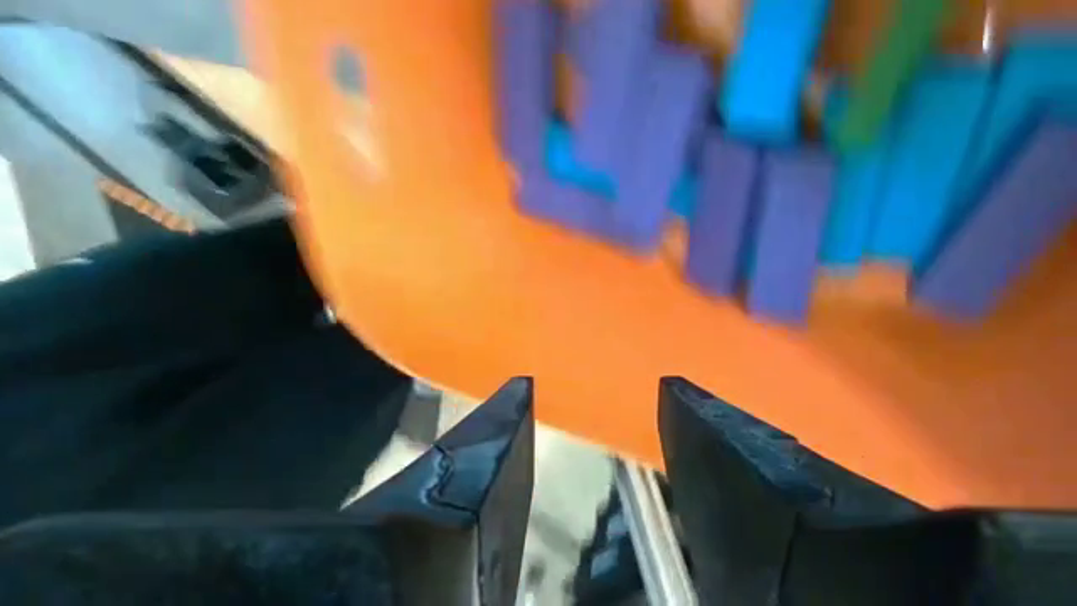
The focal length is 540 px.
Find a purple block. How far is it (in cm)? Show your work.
Pixel: (1018, 221)
Edge pixels: (981, 201), (1044, 249)
Span in the image = sqrt((1044 - 981)^2 + (249 - 201)^2) = 79 px
True span: about 2.9 cm
Distance = focal length * true span / span in the image = 540 * 2.9 / 79 = 19.8 cm
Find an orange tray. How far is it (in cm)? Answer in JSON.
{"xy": [892, 362], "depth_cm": 23.5}
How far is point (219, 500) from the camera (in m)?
0.46
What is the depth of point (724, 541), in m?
0.07
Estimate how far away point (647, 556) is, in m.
0.35
